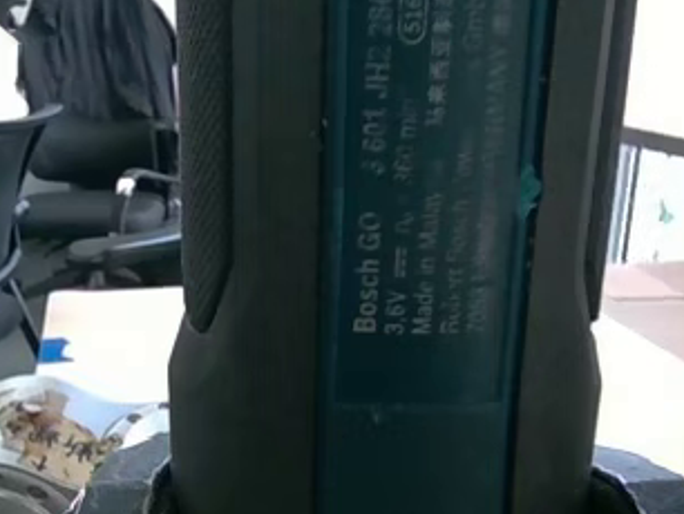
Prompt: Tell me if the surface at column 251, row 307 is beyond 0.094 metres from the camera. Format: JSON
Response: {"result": false}

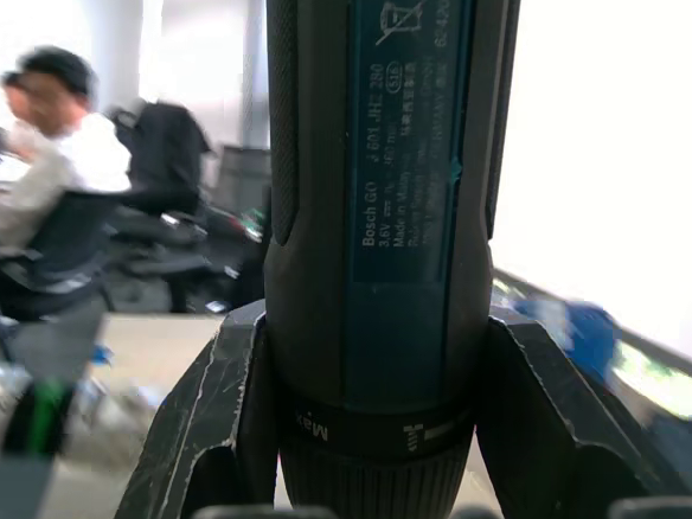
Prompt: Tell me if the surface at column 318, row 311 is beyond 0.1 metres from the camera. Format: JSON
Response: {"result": false}

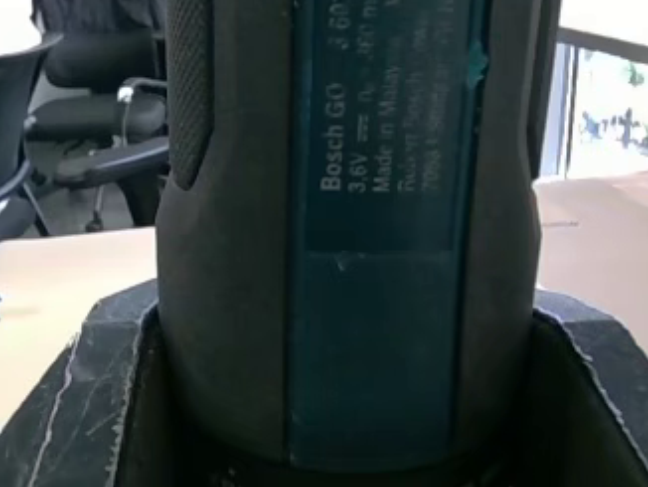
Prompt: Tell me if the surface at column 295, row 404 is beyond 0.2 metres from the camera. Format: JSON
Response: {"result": false}

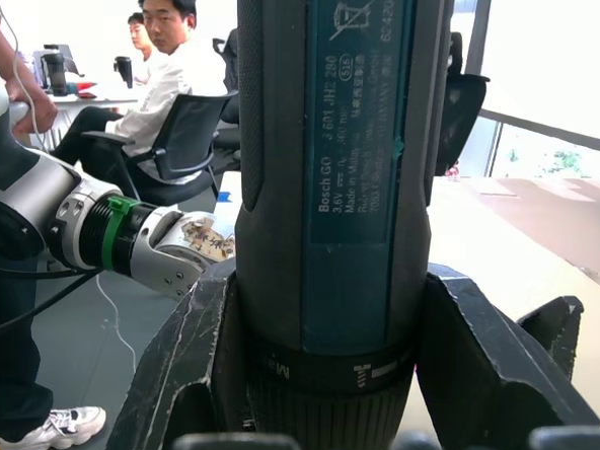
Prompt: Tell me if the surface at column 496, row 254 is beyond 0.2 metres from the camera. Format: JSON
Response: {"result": true}

